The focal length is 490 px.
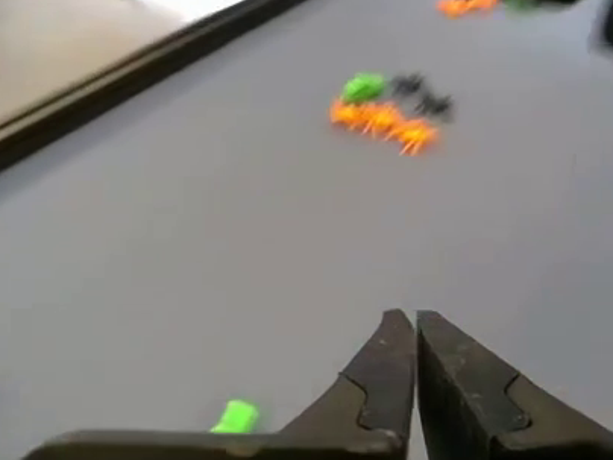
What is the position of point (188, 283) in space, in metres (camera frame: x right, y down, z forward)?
(-0.057, 0.026, 0.246)

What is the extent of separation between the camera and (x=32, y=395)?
0.684ft

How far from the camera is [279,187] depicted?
292 mm

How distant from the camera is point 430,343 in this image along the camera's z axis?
82mm

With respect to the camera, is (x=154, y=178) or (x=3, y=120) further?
(x=3, y=120)

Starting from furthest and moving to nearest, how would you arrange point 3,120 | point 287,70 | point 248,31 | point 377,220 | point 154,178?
point 248,31, point 287,70, point 3,120, point 154,178, point 377,220

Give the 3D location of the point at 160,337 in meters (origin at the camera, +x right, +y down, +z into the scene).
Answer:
(-0.065, 0.049, 0.225)

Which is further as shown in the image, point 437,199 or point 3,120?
point 3,120

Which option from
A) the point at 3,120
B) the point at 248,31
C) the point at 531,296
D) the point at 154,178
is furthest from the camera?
the point at 248,31

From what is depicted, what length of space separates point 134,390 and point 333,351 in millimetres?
85

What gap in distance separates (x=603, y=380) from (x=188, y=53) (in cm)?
34.9

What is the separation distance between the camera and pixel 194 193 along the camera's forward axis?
289mm

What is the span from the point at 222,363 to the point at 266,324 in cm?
2.7

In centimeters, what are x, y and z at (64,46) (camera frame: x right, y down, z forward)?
(-89.6, -68.3, 193.9)

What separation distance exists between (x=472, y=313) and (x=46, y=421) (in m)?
0.189

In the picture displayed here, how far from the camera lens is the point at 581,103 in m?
0.347

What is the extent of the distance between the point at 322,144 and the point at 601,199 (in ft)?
0.575

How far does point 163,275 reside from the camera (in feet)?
0.819

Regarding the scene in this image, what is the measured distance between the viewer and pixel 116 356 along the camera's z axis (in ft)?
0.722

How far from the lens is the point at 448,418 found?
0.071m

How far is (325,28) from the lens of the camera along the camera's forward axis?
0.423 m

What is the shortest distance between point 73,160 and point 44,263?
0.080 metres

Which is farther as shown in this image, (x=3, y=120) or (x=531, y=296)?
(x=3, y=120)
